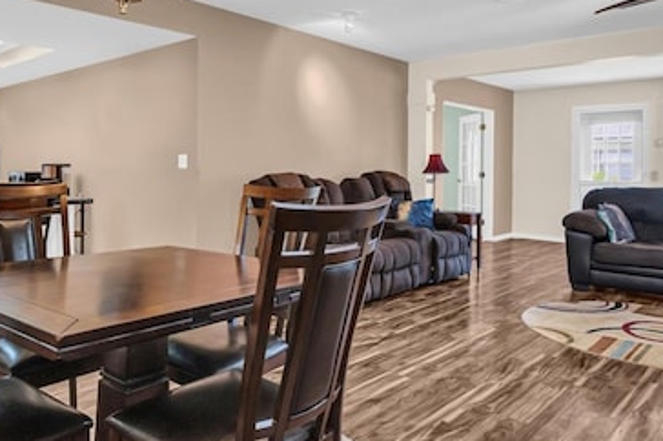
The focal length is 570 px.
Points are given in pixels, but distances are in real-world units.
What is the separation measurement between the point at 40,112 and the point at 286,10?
11.8 feet

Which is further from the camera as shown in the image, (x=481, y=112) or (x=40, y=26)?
(x=481, y=112)

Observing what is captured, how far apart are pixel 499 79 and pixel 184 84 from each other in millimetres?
5341

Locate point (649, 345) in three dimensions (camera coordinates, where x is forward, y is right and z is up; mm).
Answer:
(3954, 2098, -820)

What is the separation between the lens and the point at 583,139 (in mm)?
8903

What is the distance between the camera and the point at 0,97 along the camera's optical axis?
730 cm

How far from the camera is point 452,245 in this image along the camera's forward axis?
584 cm

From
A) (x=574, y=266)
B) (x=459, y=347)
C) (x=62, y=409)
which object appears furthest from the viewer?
(x=574, y=266)

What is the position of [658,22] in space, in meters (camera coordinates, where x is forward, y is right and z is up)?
(5.20, 2.92, 1.78)

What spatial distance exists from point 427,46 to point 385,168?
1441 mm

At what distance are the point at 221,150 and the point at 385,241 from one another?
1736 mm

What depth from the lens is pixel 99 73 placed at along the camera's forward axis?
5.52 m

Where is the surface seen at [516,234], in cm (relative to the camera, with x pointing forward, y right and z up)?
(957, 302, -21)

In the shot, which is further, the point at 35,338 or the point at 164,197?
the point at 164,197

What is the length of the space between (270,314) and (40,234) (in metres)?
1.67

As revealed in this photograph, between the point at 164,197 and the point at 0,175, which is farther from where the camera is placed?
the point at 0,175

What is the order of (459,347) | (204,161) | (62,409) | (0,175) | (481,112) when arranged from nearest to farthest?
(62,409) < (459,347) < (204,161) < (0,175) < (481,112)

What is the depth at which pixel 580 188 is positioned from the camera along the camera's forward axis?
8.87 meters

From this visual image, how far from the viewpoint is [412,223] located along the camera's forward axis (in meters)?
6.01

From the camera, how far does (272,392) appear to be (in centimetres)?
150

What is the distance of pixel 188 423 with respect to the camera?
4.59 feet

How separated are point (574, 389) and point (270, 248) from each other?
2.58 metres

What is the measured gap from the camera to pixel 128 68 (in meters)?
5.15
